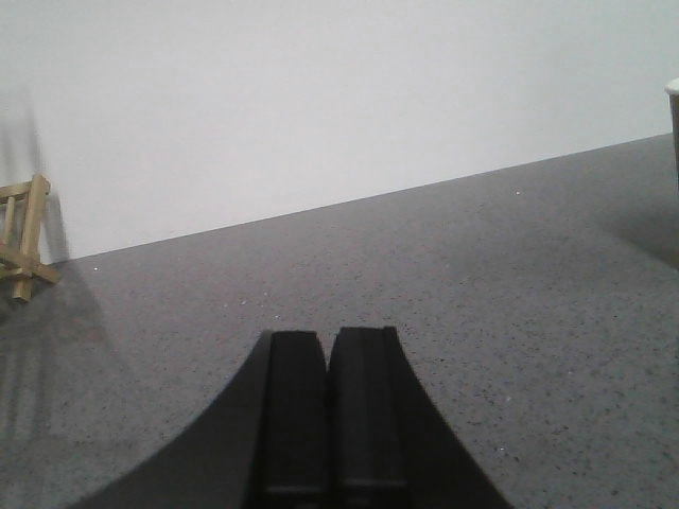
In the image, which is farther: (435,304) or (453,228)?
(453,228)

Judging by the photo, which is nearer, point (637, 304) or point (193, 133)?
point (637, 304)

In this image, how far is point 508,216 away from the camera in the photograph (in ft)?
1.792

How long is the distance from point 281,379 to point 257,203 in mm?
631

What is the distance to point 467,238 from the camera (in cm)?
51.4

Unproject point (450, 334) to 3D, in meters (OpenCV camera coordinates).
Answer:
(0.084, 0.070, 0.361)

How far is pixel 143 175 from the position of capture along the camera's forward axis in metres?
0.700

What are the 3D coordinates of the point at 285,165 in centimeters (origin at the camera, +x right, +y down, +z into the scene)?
(-5.7, -9.0, 70.4)

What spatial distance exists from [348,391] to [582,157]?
69.9 centimetres

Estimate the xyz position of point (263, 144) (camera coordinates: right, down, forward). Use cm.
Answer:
(-8.5, -11.7, 69.4)

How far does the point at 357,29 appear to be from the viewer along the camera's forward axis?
654mm

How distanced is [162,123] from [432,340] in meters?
0.481

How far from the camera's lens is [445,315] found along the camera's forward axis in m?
0.386

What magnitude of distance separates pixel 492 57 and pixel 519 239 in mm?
294

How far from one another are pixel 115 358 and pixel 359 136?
0.414 meters

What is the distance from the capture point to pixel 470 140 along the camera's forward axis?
70.4cm

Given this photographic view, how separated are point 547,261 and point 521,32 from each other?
0.363 m

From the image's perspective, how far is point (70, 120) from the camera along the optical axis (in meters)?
0.677

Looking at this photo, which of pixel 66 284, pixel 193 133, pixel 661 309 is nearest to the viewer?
pixel 661 309

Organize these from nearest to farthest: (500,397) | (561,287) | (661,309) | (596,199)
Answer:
(500,397)
(661,309)
(561,287)
(596,199)

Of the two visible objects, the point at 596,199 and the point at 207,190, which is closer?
the point at 596,199

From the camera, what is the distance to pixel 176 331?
44.9 cm

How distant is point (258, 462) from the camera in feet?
0.236
